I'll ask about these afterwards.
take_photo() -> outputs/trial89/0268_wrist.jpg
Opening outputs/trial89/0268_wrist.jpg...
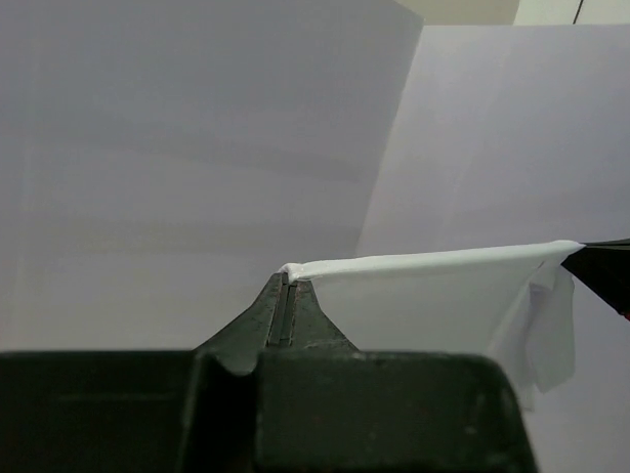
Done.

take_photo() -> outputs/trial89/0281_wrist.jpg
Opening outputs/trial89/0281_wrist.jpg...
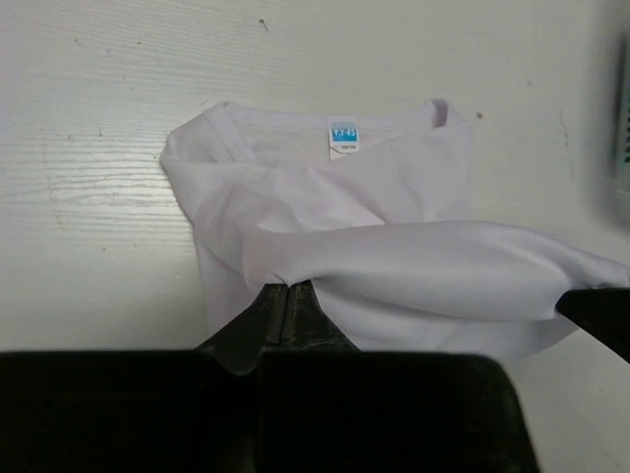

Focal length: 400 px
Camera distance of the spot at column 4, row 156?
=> around 23.5 centimetres
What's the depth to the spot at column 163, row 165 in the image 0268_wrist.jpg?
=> around 75.8 centimetres
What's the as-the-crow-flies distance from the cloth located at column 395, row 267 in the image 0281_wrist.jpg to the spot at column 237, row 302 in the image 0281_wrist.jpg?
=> around 13.3 centimetres
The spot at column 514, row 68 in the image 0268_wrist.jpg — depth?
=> around 85.1 centimetres
